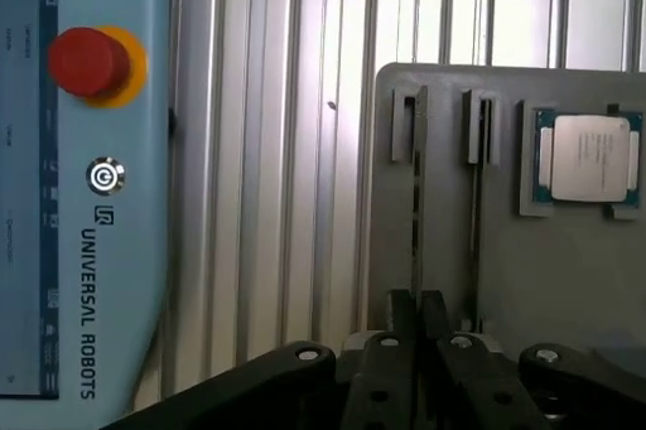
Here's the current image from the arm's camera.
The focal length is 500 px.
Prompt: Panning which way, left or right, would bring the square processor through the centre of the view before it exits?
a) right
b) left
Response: a) right

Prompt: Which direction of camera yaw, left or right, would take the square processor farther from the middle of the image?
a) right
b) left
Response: b) left

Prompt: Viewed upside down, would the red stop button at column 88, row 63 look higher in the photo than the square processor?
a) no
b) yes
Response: a) no

